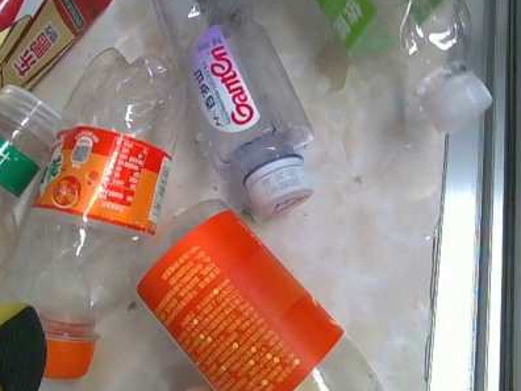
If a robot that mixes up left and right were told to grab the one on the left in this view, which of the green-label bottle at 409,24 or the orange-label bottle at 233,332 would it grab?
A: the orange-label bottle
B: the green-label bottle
B
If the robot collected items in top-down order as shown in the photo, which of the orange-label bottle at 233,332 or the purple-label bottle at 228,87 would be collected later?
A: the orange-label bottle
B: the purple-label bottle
A
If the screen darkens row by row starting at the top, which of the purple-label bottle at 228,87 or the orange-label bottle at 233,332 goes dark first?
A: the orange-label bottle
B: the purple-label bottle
B
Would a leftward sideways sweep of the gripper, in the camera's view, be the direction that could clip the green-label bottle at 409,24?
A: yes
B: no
B
